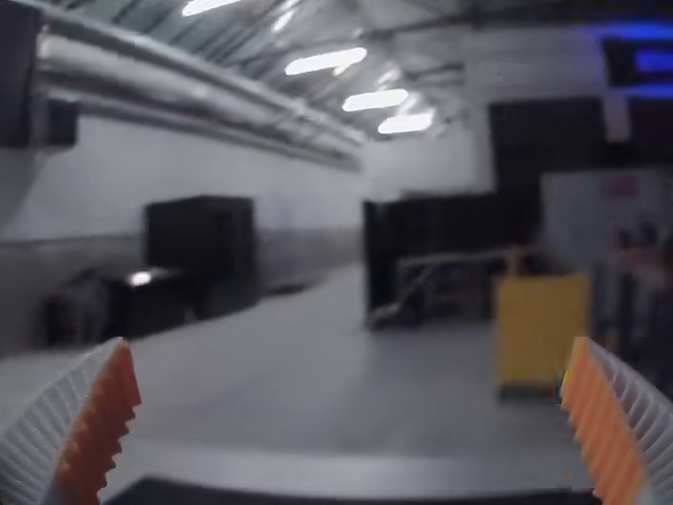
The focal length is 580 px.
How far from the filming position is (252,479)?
4.039 ft

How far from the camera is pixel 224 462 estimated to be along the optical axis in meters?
1.346

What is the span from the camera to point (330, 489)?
115.1 cm
